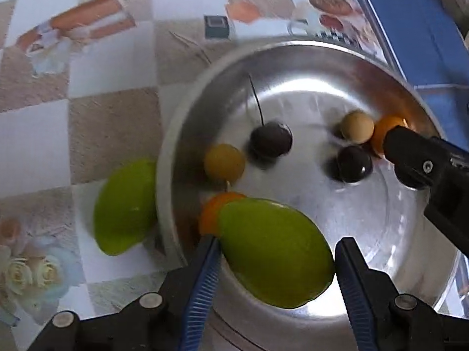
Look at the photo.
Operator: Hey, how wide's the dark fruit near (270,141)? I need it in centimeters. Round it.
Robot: About 3 cm.
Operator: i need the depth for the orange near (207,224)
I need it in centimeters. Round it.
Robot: About 16 cm.
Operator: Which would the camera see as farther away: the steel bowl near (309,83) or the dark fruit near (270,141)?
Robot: The steel bowl.
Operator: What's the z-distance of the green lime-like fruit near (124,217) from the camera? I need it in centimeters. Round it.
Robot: About 14 cm.
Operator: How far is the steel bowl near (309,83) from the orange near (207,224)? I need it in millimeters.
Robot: About 139 mm.
